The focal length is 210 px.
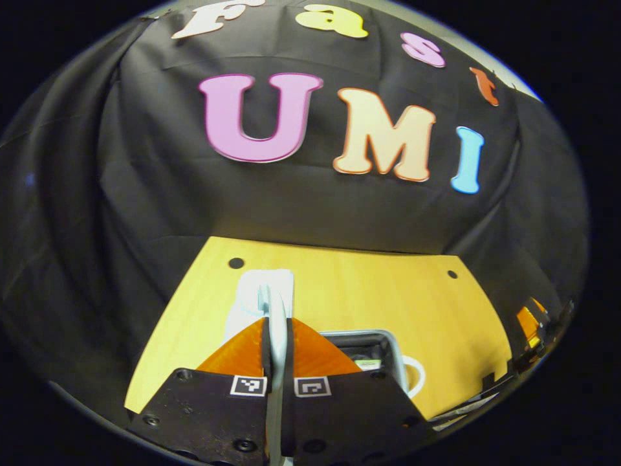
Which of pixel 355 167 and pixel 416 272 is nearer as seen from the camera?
pixel 355 167

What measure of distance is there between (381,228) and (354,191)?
0.632 feet

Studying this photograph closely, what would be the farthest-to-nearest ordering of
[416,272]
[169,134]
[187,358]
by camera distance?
[416,272], [169,134], [187,358]

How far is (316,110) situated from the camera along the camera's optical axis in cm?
45.7

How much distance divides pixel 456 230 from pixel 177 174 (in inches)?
42.05

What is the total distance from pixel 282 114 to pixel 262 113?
51 millimetres

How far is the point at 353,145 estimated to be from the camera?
20.66 inches

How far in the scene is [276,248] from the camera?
693mm

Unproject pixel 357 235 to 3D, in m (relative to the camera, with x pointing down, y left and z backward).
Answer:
(0.008, -0.163, -0.703)

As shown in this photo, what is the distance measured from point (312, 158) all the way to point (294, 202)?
158 mm

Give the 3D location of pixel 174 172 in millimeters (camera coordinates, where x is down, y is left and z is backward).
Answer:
(-219, 410, -514)

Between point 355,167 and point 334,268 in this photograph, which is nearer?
point 355,167

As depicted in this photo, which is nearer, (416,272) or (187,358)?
(187,358)

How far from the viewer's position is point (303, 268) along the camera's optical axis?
2.068ft

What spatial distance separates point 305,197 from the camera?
60.4 cm

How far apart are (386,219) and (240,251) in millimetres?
505

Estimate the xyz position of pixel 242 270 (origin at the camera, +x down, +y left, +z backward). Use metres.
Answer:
(0.126, 0.201, -0.581)

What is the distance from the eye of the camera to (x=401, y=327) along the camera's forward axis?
0.470 m

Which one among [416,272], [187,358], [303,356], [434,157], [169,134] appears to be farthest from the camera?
[416,272]

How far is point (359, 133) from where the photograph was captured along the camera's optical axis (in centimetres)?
50.6

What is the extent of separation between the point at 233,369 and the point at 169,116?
2.171 ft

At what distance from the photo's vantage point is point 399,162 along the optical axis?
56.8cm

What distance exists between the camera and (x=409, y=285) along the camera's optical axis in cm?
61.8
